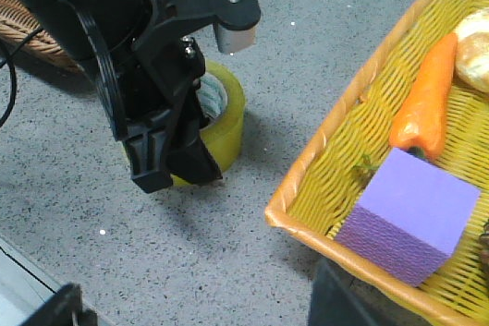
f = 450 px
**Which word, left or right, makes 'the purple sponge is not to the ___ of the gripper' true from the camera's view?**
left

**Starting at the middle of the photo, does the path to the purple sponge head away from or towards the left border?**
away from

